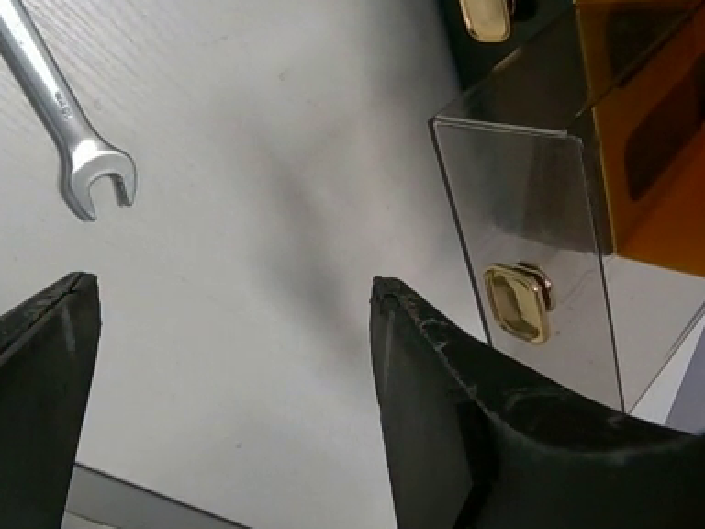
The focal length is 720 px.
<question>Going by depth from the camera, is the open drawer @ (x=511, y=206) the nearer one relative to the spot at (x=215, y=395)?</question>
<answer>yes</answer>
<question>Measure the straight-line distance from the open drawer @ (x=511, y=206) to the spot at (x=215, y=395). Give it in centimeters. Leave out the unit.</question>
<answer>17.1</answer>
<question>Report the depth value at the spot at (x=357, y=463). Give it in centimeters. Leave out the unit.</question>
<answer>45.5</answer>
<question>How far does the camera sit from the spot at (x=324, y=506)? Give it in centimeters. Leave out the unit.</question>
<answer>44.1</answer>
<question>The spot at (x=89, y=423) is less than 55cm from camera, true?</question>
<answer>yes</answer>
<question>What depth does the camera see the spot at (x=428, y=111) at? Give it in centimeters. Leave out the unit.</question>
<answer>42.7</answer>
